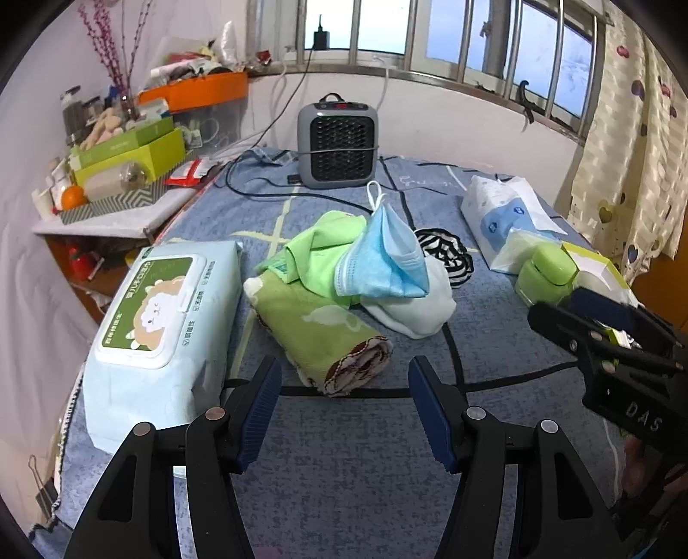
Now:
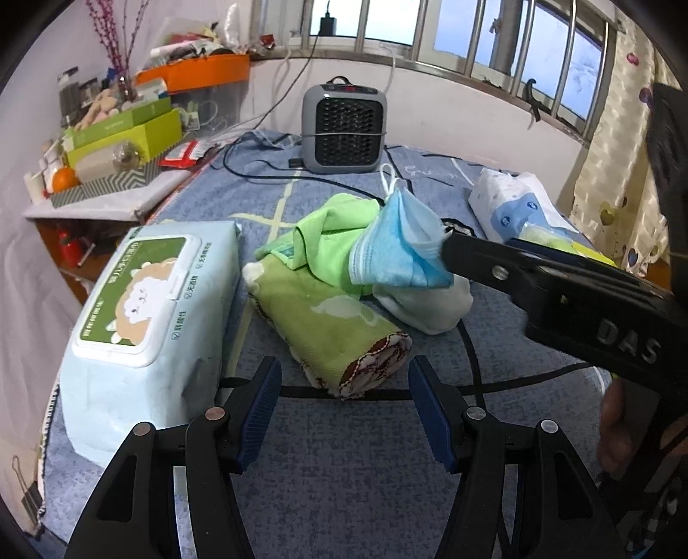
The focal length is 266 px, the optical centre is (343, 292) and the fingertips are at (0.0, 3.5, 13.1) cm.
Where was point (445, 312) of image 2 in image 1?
[427, 318]
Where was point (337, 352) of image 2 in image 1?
[324, 354]
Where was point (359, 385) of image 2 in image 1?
[344, 383]
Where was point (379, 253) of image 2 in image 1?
[360, 268]
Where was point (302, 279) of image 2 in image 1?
[295, 292]
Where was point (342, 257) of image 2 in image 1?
[331, 270]
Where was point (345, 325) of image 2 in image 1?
[331, 331]
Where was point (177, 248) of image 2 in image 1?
[185, 267]
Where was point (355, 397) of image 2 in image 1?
[342, 395]
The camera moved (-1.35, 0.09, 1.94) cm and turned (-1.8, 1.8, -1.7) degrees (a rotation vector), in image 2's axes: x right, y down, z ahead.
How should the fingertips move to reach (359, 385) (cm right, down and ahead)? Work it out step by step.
Match in image 1: (344, 383)
Lens distortion: small
With the camera's turn undone = (344, 383) rotated by (1.8, -1.8, 1.7) degrees = (333, 374)
Parallax in x = 333 - 359 = -26 px
Pixels from centre = 333 - 343 = -10 px
Depth = (focal length * move right - pixels from centre * move ahead) / parallax = (266 * (-1.35) - (-10) * 1.94) / (-26) = (-359.1 - (-19.4)) / (-26) = -339.7 / (-26) = 13.1 cm
Right of the camera: about 0.9 cm
Down from the camera: about 4.8 cm
From the fingertips = (right, down, depth) - fingertips = (0.9, 4.8, 13.1) - (0.0, 3.5, 13.1) = (0.9, 1.3, 0.0) cm
Would the fingertips close on that exact spot? maybe
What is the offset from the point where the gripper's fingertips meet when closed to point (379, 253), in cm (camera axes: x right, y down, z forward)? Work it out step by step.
Match in image 1: (360, 268)
Lens distortion: small
With the camera's turn undone = (360, 268) rotated by (1.8, -1.8, 1.7) degrees = (352, 260)
Parallax in x = 352 - 379 = -27 px
Pixels from centre = 352 - 343 = 9 px
Depth = (focal length * move right - pixels from centre * move ahead) / parallax = (266 * (-1.35) - 9 * 1.94) / (-27) = (-359.1 - 17.46) / (-27) = -376.56 / (-27) = 13.9 cm
Right of the camera = (x - centre x) * depth / focal length = (379 - 343) * 13.9 / 266 = 1.9 cm
Down from the camera = (y - centre y) * depth / focal length = (253 - 292) * 13.9 / 266 = -2.0 cm
From the fingertips = (right, down, depth) - fingertips = (1.9, -2.0, 13.9) - (0.0, 3.5, 13.1) = (1.9, -5.5, 0.8) cm
Would the fingertips close on that exact spot? no
